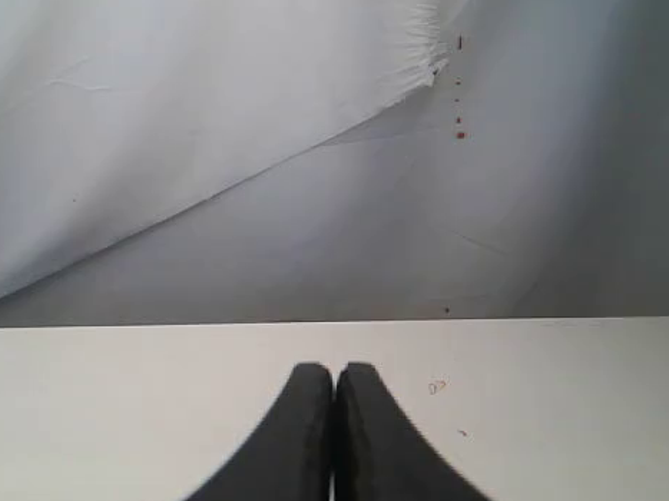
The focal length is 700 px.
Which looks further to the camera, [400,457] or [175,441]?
[175,441]

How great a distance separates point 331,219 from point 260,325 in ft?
0.449

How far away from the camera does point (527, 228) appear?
77.0 cm

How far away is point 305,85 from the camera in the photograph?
69.2cm

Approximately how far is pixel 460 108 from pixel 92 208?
38.7 centimetres

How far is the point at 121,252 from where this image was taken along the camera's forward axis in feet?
2.447

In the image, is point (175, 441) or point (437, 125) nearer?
point (175, 441)

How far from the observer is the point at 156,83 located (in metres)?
0.678

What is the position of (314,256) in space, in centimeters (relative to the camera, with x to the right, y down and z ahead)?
(-2.2, 0.7, 76.7)

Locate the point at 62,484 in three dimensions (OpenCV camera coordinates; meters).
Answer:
(-0.187, 0.161, 0.485)

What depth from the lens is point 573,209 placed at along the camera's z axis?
2.508 feet

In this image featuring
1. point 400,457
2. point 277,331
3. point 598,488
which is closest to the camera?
point 400,457

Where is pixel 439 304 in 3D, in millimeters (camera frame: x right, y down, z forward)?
(118, 61, 801)

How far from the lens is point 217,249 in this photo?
29.69 inches

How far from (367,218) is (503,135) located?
6.43 inches

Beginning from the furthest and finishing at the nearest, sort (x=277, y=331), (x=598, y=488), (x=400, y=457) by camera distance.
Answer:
1. (x=277, y=331)
2. (x=598, y=488)
3. (x=400, y=457)

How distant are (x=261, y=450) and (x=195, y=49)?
629 millimetres

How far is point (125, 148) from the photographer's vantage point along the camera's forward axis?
69.7cm

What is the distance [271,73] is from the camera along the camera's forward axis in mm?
685

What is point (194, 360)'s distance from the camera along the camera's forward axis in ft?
2.125

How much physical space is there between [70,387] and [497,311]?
1.516ft

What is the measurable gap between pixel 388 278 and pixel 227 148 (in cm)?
22.8

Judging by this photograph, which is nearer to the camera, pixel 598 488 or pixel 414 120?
pixel 598 488
